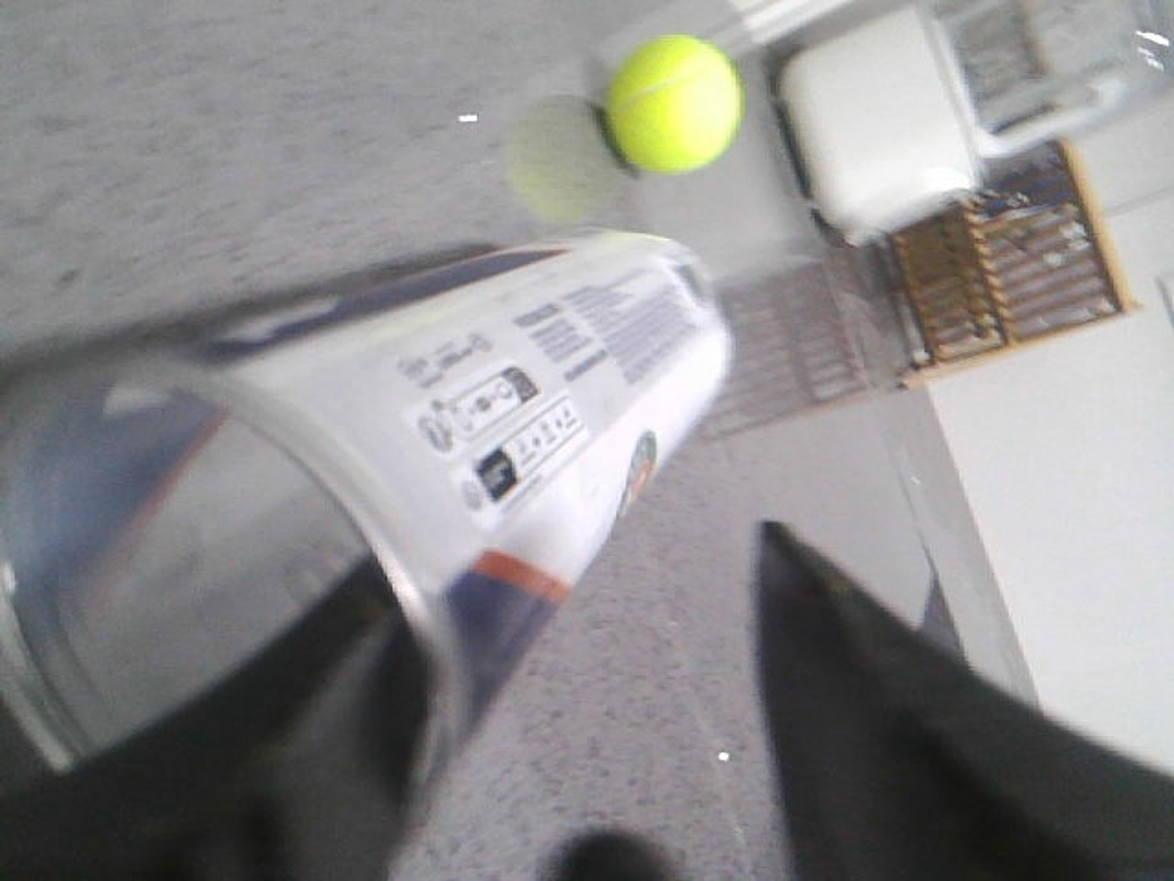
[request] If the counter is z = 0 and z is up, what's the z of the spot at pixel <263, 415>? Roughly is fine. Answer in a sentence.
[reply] Its height is 6 centimeters.
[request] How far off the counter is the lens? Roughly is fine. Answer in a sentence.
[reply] The camera is at 14 centimeters.
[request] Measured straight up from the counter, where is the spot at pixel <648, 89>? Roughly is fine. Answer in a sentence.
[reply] Its height is 3 centimeters.
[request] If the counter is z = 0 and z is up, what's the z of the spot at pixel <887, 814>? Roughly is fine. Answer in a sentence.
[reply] It's 12 centimeters up.
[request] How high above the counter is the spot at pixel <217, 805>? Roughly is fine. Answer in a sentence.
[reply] Its height is 8 centimeters.
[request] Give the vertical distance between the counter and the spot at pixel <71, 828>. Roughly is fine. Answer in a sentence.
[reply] It's 8 centimeters up.
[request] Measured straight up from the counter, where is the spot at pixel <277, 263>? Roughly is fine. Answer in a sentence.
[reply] It's 0 centimeters up.
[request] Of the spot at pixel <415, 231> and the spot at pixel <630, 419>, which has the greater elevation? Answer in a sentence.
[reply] The spot at pixel <630, 419> is higher.
